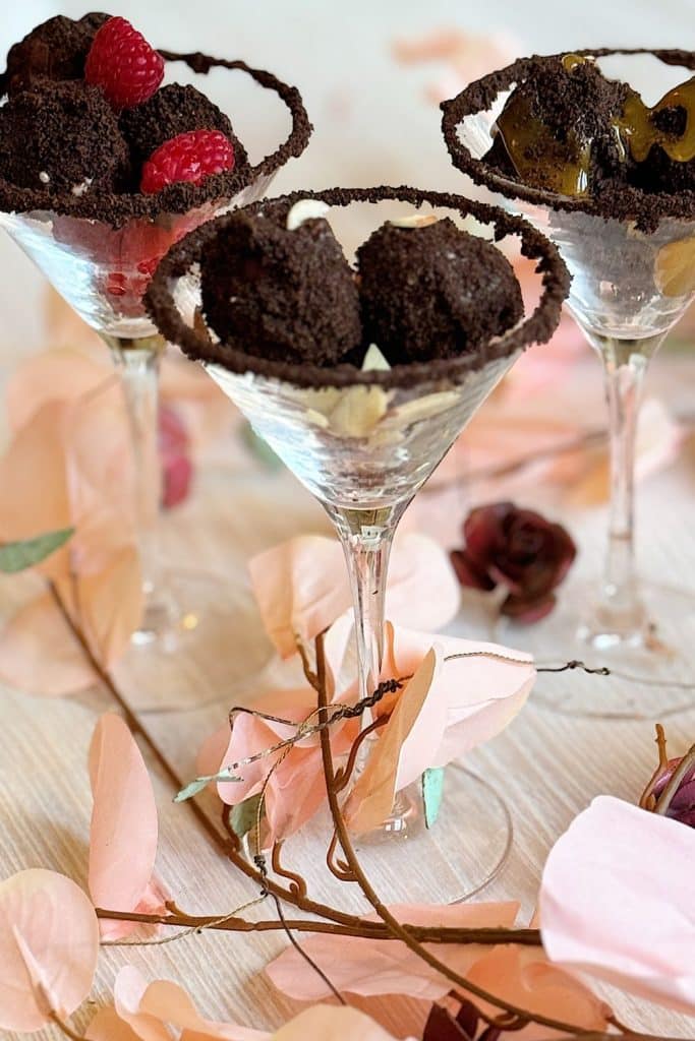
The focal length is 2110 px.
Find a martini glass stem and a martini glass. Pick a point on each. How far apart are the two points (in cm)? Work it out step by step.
Martini glass stem: pixel (369, 619), depth ≈ 58.6 cm
Martini glass: pixel (372, 479), depth ≈ 53.9 cm
Difference across the image ≈ 3.8 cm
Depth difference = 58.6 - 53.9 = 4.7 cm
Straight-line distance = sqrt(difference across the image^2 + depth difference^2) = sqrt(3.8^2 + 4.7^2) = 6.0 cm
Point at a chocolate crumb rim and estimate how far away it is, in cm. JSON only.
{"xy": [348, 373], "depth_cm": 48.6}
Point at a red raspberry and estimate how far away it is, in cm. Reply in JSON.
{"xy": [187, 160], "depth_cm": 58.0}
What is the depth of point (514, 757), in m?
0.639
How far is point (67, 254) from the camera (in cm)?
60.3
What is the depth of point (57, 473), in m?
0.730
